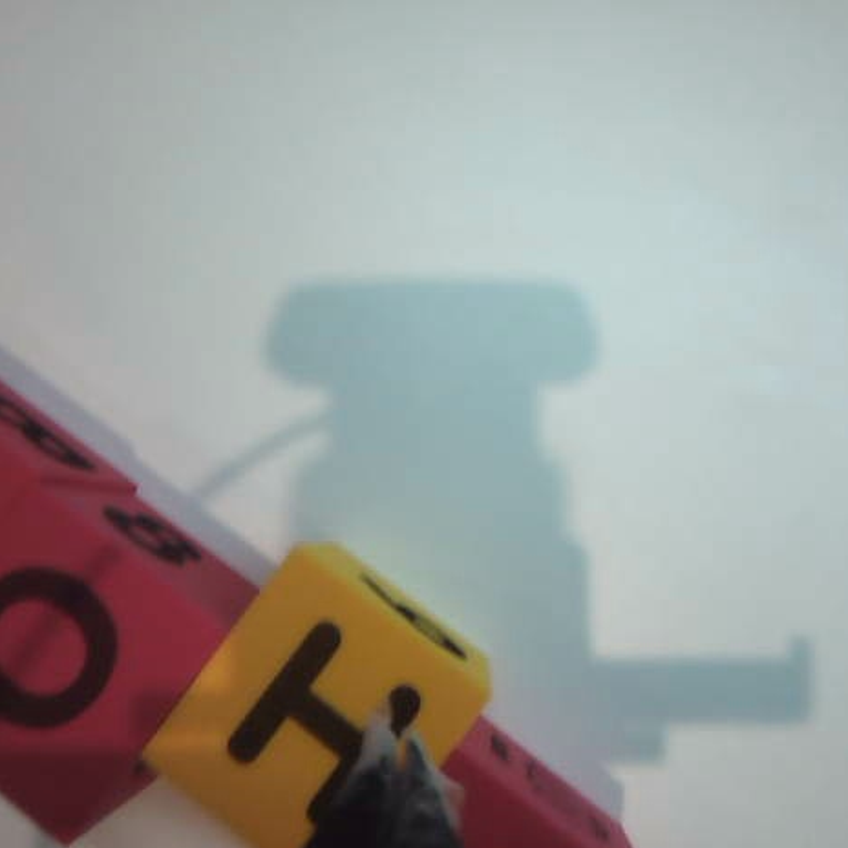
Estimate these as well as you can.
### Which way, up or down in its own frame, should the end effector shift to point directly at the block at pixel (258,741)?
down

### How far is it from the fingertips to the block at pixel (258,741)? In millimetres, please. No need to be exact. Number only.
78

